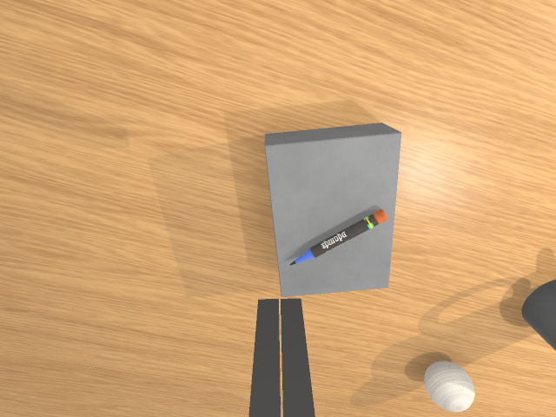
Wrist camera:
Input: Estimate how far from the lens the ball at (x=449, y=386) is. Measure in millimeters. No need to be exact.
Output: roughly 363 mm
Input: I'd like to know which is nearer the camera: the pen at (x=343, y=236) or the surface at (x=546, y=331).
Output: the pen at (x=343, y=236)
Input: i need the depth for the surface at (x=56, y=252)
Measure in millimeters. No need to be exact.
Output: roughly 321 mm
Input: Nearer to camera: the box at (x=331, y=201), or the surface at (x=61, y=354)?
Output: the box at (x=331, y=201)
